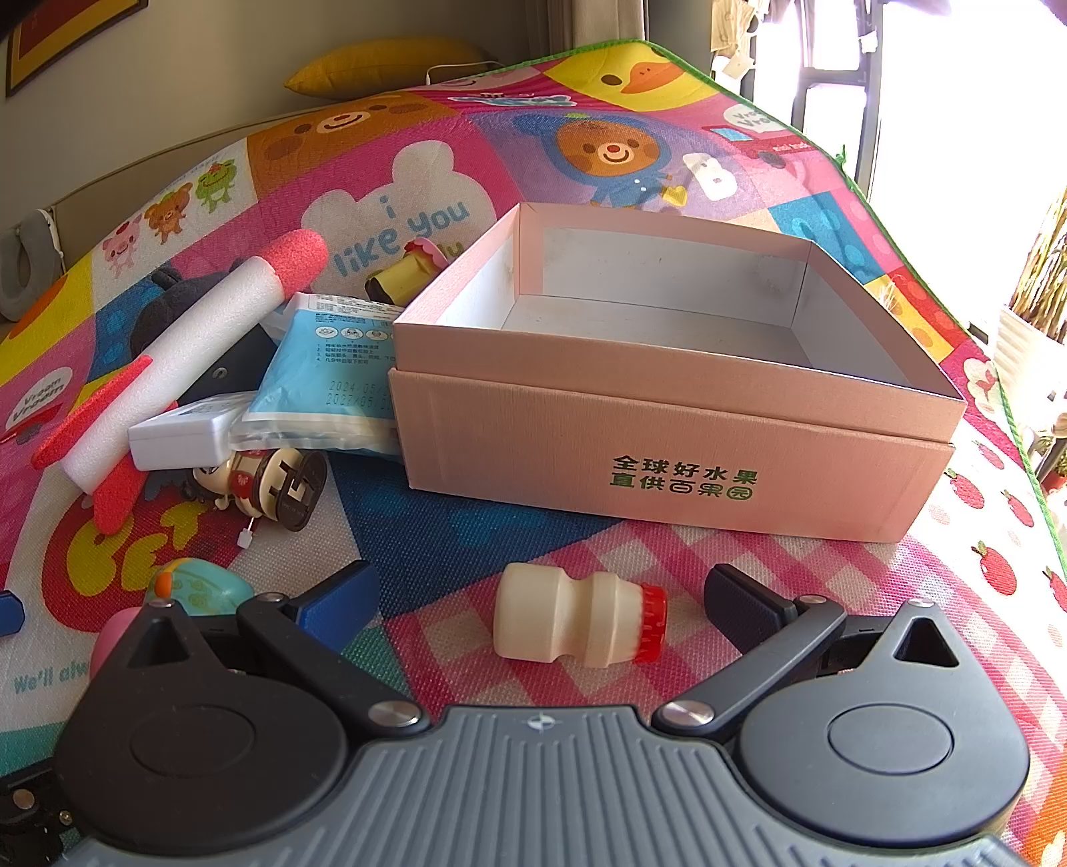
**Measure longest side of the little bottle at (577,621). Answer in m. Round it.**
0.04

